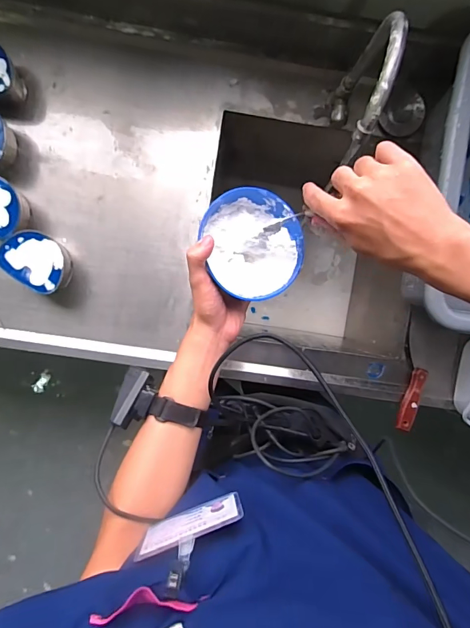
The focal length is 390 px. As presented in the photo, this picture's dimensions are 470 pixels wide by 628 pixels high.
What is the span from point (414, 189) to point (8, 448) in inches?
69.59

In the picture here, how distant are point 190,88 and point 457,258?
61.7cm

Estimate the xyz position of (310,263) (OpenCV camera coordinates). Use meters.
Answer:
(0.223, -0.148, 1.153)

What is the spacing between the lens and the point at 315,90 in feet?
2.363

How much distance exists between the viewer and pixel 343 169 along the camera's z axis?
36.5 centimetres

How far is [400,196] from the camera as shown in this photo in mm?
320

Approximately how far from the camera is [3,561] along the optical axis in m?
1.610

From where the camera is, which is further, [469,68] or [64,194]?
[64,194]

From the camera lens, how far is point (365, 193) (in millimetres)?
328

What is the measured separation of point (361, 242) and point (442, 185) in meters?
0.287

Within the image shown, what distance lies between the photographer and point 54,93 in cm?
72.2

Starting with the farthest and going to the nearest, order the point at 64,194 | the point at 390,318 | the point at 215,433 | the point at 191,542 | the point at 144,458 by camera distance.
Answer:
the point at 390,318
the point at 64,194
the point at 215,433
the point at 144,458
the point at 191,542

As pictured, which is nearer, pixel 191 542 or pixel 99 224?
pixel 191 542

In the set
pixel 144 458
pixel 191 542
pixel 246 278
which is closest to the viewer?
pixel 191 542

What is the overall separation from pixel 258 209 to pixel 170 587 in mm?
408

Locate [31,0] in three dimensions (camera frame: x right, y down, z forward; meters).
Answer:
(-0.346, -0.532, 0.695)

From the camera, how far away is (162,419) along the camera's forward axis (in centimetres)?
44.5

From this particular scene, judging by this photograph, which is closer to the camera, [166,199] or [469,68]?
[469,68]

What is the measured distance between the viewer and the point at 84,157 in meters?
0.709

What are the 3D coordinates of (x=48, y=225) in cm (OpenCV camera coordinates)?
(-33.6, -15.9, 72.6)

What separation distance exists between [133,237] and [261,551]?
21.80 inches

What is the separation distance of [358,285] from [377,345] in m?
0.233

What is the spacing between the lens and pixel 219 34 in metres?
0.686
